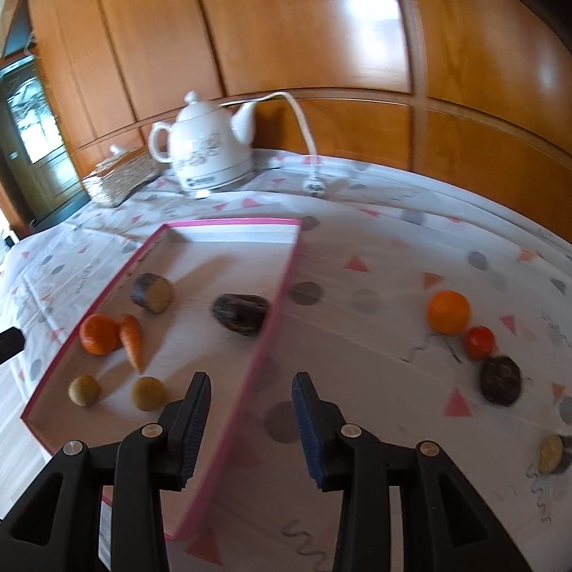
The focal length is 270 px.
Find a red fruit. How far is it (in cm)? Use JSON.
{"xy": [480, 340], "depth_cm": 15.8}
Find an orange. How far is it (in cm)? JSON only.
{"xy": [448, 308], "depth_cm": 17.2}
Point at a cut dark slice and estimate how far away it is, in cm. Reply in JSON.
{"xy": [152, 292], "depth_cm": 24.1}
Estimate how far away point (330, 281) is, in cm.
24.8
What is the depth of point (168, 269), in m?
0.307
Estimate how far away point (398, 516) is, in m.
0.104
